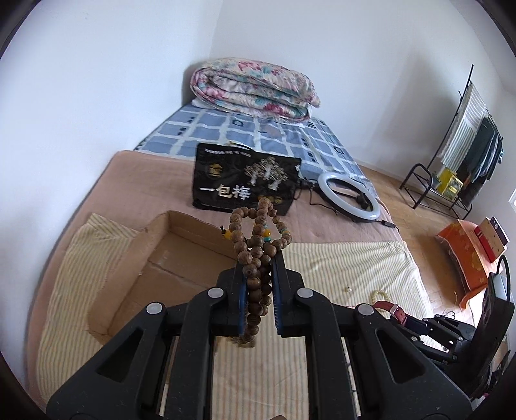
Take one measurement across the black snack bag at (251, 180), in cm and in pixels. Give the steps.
Real size ≈ 23.2 cm
Edges: (194, 174), (296, 186)
Size in the image = √((296 - 194)² + (186 - 174)²) = 103 px
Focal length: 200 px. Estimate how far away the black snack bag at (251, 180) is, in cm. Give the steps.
Distance = focal length · real size / size in the image = 200 · 23.2 / 103 = 45.0 cm
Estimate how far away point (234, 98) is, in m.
0.99
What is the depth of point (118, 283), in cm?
23.1
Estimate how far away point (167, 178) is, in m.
0.49
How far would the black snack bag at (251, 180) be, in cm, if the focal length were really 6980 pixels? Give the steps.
Distance = focal length · real size / size in the image = 6980 · 23.2 / 103 = 1572.2 cm
